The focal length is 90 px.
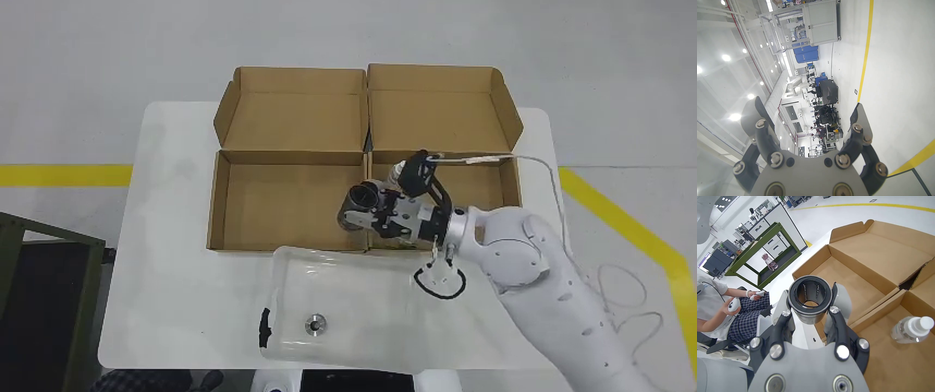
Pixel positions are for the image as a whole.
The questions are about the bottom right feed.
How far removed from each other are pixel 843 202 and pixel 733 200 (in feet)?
18.45

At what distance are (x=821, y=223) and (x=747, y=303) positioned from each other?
8.036 feet

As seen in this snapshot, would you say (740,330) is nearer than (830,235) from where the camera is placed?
No

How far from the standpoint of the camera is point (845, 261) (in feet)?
1.10

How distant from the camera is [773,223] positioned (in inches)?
36.70

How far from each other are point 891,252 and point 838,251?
170 mm

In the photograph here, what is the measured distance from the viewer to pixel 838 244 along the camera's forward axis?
0.36 meters

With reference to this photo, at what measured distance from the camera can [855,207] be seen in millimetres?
1757

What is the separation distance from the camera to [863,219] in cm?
140.5

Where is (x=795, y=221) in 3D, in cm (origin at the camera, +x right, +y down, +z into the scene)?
(-68.5, -278.9, 349.9)

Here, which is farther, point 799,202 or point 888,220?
point 799,202

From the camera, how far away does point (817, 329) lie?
0.23m

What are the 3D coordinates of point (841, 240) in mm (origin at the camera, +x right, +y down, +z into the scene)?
(128, -217, 379)

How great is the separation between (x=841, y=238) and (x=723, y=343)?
910 millimetres

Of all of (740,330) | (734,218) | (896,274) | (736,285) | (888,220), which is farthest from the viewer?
(734,218)

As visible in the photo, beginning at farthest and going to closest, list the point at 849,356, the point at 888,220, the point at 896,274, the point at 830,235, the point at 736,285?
the point at 736,285
the point at 888,220
the point at 830,235
the point at 896,274
the point at 849,356

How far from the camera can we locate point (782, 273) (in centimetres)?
61.2

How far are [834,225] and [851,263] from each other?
6.585 ft

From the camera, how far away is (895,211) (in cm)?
113.7

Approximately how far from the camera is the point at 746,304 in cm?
72.2

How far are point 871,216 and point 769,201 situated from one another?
5.52 meters

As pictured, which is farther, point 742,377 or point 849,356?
point 742,377

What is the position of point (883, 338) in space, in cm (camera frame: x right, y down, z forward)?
(16.8, 11.5, 19.6)
